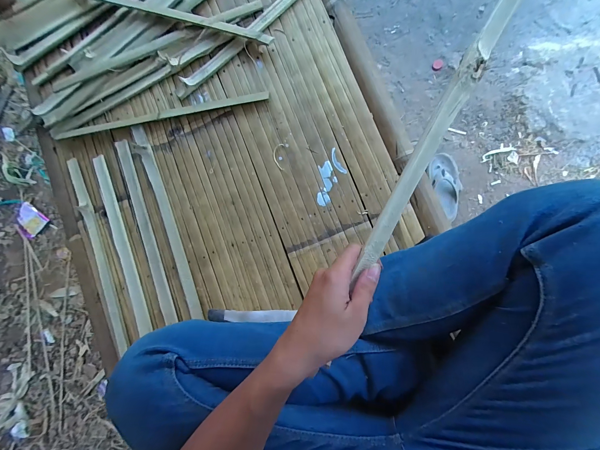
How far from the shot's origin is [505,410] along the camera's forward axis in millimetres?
266

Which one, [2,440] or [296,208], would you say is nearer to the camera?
[296,208]

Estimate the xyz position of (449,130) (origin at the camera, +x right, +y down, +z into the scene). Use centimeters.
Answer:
(64.7, -40.8, 109.0)

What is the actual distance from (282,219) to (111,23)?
1.978 feet

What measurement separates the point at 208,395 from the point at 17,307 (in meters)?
1.855

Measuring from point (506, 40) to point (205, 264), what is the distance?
1445 millimetres

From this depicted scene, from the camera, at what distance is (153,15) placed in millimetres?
549

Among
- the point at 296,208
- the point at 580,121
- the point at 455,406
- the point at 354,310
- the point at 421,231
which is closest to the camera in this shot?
the point at 354,310

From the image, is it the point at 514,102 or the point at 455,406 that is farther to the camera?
the point at 514,102

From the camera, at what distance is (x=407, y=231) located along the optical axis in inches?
18.50

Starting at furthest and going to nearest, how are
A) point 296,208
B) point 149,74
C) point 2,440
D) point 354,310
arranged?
point 2,440 → point 149,74 → point 296,208 → point 354,310

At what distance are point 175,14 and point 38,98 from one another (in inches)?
15.85

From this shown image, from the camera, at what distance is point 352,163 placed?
1.631ft

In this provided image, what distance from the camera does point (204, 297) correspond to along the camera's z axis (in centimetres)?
52.8

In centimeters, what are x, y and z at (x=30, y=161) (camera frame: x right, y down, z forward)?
(-156.3, -37.0, 146.0)

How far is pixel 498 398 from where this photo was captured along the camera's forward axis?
0.878 feet

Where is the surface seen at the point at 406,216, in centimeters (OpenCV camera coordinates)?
(19.9, -1.7, 47.0)

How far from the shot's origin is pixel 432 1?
112.0 cm

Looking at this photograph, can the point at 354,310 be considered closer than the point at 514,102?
Yes

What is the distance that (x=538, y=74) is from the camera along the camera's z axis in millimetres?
993

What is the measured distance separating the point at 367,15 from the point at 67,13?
1135 mm

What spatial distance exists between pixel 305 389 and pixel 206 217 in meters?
0.372

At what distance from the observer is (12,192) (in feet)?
4.690
